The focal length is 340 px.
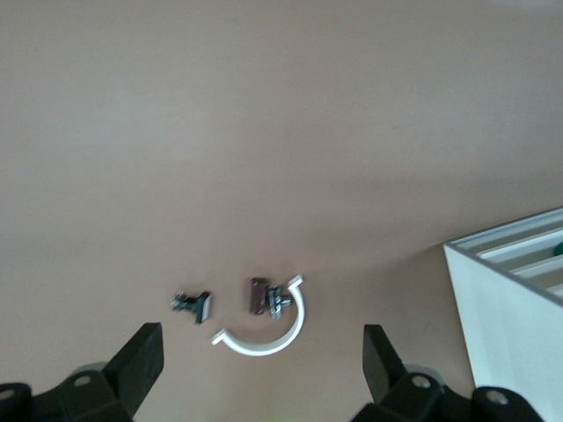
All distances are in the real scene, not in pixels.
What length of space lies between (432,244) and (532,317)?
0.222 m

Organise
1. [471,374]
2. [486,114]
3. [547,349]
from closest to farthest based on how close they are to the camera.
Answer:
1. [547,349]
2. [486,114]
3. [471,374]

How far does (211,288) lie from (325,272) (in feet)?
0.690

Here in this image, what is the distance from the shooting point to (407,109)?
1.898 feet

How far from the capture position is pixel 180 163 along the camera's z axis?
57.7 cm

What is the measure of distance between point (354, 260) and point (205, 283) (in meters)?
0.273

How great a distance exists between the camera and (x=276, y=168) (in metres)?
0.586

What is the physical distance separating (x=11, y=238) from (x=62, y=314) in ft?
0.520

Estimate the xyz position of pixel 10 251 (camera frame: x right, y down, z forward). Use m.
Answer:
(-0.478, 0.063, 0.589)

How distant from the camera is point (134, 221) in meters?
0.591

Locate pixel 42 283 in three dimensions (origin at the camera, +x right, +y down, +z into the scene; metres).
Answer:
(-0.431, 0.123, 0.602)

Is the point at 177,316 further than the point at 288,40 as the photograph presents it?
Yes

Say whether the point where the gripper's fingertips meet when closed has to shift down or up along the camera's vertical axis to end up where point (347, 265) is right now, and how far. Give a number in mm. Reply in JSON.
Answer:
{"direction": "down", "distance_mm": 31}

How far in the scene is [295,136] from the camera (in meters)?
0.578

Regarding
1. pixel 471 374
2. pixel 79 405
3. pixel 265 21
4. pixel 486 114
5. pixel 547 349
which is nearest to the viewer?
pixel 79 405

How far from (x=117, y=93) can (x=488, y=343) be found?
0.732 m

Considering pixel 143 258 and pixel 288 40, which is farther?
pixel 143 258

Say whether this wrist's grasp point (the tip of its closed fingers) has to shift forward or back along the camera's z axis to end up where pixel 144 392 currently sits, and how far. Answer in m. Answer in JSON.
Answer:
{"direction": "back", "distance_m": 0.033}

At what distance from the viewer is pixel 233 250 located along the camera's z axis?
0.609 meters

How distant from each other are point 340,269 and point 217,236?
230mm

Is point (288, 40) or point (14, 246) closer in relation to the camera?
point (288, 40)

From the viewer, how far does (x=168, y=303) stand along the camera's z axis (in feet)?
2.037

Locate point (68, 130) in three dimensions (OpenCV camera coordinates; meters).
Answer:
(-0.356, -0.139, 0.557)

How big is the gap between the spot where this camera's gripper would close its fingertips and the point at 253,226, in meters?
0.443

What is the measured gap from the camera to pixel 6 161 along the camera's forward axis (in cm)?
56.1

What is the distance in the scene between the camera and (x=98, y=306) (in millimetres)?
615

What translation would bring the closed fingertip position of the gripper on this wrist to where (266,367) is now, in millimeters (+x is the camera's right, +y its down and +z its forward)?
(-25, 230, 488)
